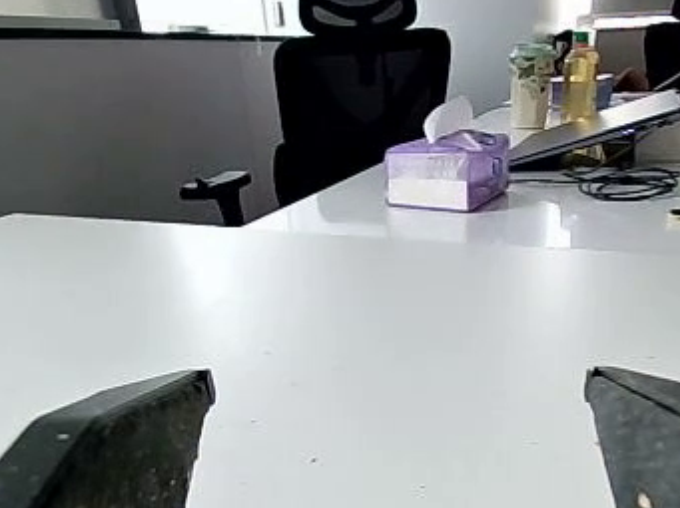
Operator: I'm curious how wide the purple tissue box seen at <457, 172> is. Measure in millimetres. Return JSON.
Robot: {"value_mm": 70}
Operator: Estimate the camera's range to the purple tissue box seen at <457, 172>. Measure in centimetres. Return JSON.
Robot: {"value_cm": 59}
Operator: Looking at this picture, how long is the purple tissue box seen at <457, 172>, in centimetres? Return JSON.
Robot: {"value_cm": 13}
